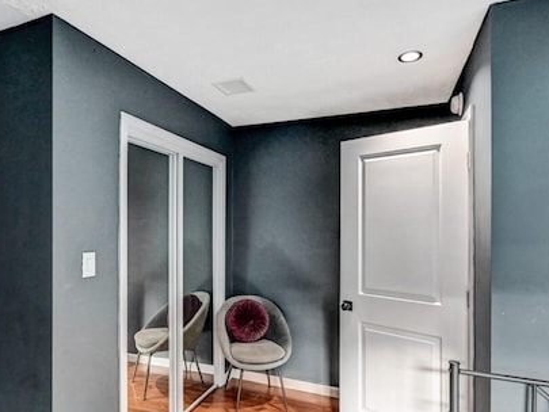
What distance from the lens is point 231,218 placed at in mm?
3469

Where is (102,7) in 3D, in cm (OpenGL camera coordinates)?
(-77, 87, -165)

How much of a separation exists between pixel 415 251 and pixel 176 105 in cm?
183

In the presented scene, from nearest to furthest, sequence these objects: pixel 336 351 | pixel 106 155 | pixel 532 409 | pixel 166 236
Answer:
pixel 532 409 < pixel 106 155 < pixel 166 236 < pixel 336 351

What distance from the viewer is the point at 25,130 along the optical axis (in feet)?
5.51

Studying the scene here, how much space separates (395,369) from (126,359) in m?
1.61

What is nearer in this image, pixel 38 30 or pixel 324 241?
pixel 38 30

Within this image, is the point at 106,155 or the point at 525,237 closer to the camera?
the point at 525,237

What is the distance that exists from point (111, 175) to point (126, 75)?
1.97ft

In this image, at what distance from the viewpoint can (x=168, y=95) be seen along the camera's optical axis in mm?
2494

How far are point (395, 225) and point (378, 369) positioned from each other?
0.92m

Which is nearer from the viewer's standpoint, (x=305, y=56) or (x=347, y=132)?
(x=305, y=56)

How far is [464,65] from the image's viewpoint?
2355 mm

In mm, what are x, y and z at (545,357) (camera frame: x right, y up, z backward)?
(1086, -618, -1548)

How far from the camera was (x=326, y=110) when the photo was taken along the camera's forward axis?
3114 mm

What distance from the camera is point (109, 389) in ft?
6.09

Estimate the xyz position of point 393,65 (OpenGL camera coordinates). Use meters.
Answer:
(0.69, 0.82, -2.34)

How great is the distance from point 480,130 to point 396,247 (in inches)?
30.8

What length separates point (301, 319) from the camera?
10.6ft

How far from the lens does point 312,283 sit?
324cm

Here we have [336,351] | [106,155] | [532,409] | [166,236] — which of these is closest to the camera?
[532,409]

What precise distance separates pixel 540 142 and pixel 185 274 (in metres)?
2.22

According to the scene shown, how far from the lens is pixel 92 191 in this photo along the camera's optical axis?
5.99ft
